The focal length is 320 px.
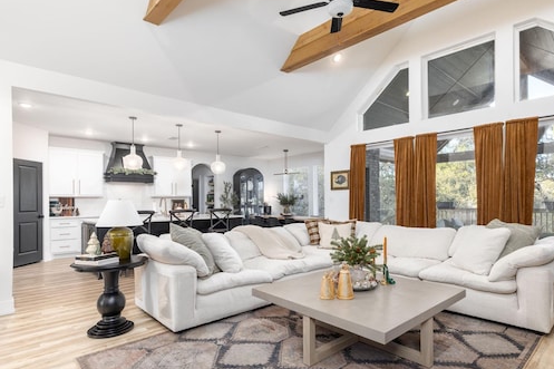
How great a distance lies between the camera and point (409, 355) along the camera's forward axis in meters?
2.21

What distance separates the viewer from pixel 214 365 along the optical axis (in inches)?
87.0

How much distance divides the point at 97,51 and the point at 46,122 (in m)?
2.71

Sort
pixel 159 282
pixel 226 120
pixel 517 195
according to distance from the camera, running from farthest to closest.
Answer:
1. pixel 226 120
2. pixel 517 195
3. pixel 159 282

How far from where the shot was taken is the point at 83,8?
11.0 ft

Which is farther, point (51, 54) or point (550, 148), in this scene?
point (550, 148)

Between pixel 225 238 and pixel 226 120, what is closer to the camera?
pixel 225 238

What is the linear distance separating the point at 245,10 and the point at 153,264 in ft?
10.4

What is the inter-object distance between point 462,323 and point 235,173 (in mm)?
7701

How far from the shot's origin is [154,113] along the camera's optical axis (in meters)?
4.65

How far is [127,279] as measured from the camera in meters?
4.79

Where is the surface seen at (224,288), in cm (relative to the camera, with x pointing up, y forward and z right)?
(-100, 305, -50)

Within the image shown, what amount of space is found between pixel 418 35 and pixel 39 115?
21.1 feet

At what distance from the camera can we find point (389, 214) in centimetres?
629

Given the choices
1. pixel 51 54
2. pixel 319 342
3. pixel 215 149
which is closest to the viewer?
pixel 319 342

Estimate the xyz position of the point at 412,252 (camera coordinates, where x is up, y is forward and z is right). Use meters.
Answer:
(-0.88, 4.06, 1.76)

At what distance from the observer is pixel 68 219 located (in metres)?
6.44

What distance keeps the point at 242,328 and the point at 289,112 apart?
13.8 feet

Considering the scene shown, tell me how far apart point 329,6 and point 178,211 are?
4151mm

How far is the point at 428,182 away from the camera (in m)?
5.39

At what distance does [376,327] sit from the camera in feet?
5.98

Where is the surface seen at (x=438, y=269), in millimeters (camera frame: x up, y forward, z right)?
(-918, 3368, 1748)
